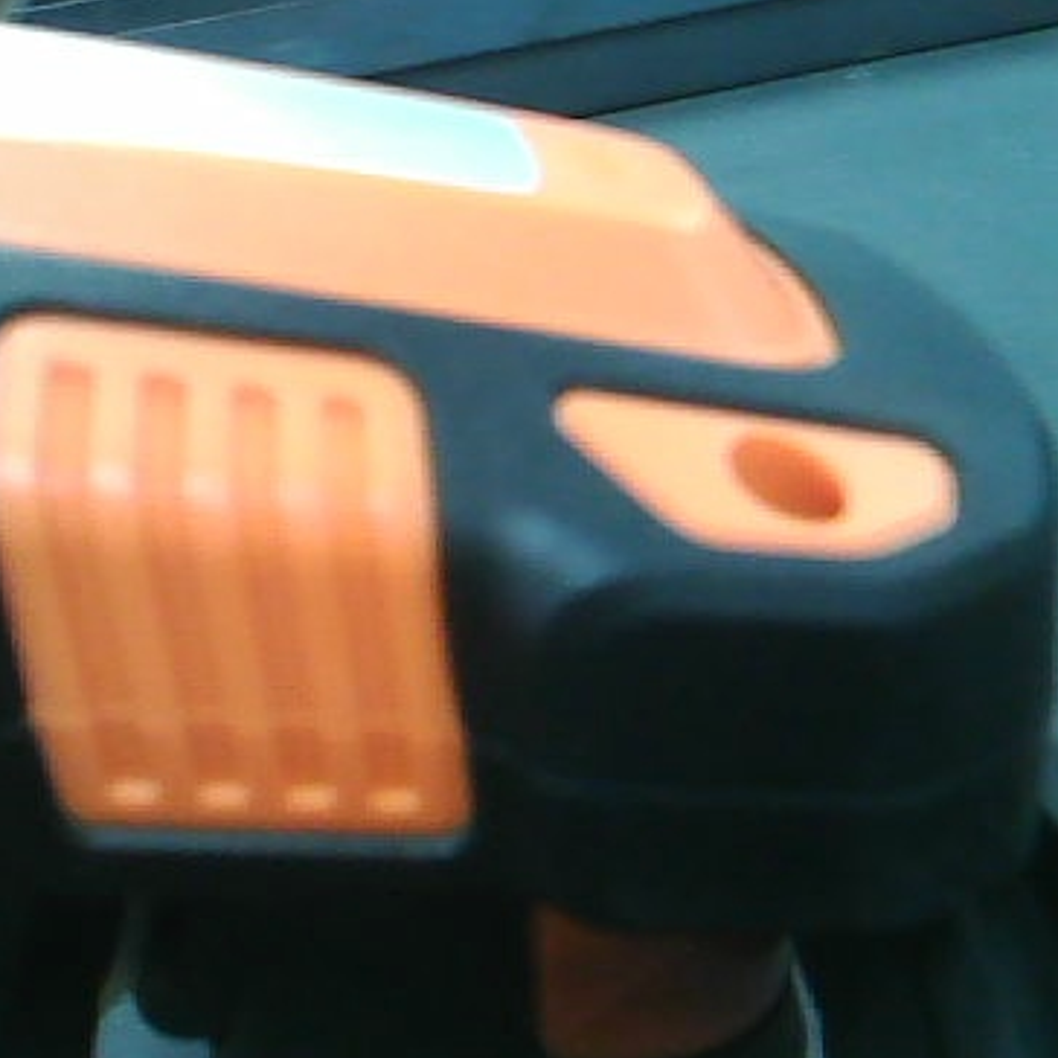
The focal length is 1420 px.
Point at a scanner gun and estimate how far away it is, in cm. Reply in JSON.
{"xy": [254, 498], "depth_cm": 6.2}
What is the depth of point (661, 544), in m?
0.061
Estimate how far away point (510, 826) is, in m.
0.066
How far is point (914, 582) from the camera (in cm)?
6.2
